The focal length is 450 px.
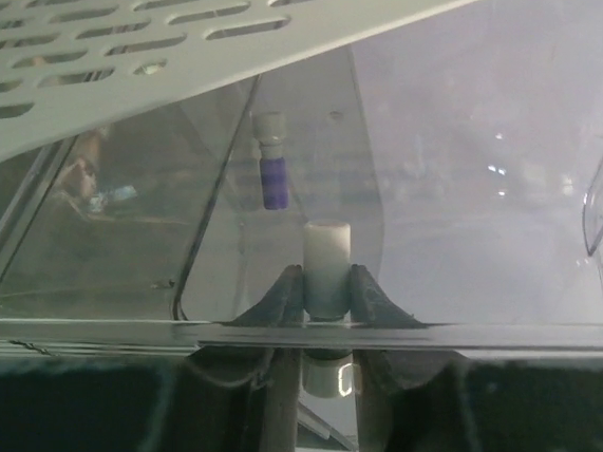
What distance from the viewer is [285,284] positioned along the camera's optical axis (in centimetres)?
12.4

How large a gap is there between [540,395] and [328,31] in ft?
0.323

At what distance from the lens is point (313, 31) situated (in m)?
0.111

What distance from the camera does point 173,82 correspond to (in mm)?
113

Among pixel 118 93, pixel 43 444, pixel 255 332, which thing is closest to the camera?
pixel 43 444

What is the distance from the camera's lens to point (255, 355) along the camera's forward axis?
0.080 meters

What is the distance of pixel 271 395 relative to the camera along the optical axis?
2.65 inches

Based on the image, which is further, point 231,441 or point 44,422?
point 231,441

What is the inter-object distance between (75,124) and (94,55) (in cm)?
2.9

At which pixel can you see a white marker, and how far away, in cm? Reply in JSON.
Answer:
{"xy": [326, 247], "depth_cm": 13.3}

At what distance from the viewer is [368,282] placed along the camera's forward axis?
12.5 cm

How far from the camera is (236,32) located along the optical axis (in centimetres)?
12.2

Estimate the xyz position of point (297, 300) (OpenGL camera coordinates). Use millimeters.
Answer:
(-1, -19, -116)

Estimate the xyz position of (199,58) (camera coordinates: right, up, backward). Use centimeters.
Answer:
(-2.6, 4.3, -11.7)

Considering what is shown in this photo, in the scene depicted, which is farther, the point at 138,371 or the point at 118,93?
the point at 118,93

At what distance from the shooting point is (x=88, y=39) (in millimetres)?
140

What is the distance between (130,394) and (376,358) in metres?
0.050

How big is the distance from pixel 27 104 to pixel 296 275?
0.282 ft

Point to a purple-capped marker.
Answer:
(271, 173)
